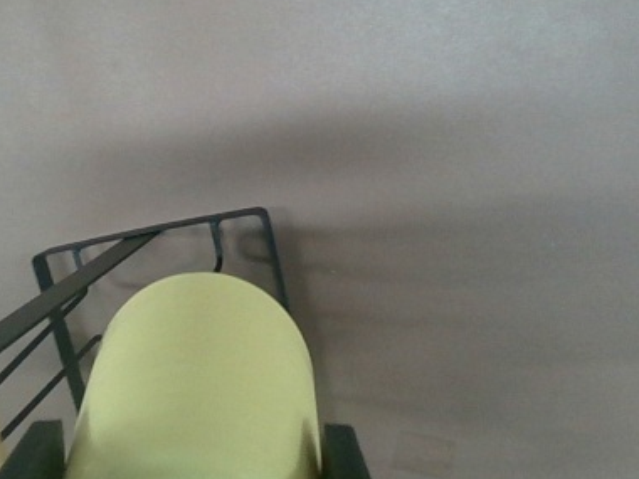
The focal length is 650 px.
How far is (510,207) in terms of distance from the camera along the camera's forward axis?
317mm

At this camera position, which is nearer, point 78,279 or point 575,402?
point 78,279

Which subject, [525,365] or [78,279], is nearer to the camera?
[78,279]

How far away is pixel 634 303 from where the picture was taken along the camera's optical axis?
1.062 feet

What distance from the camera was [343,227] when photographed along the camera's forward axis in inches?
12.81

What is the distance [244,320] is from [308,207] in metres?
0.16

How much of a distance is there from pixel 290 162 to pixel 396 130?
0.05 metres

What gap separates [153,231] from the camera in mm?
331

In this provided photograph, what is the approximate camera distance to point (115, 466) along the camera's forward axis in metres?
0.12

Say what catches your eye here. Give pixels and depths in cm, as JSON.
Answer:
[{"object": "yellow cup", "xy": [189, 457], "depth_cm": 12.1}]

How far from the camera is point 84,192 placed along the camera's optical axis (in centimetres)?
33.2

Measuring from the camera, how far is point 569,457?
0.34 metres

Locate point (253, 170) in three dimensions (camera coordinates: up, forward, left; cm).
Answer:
(3.4, 32.2, 3.3)

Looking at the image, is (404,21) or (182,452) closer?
(182,452)

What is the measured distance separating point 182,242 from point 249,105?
80mm

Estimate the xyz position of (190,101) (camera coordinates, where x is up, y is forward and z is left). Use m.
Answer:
(0.068, 0.316, 0.064)

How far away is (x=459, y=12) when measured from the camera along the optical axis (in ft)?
0.98

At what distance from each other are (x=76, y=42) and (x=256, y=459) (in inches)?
10.23
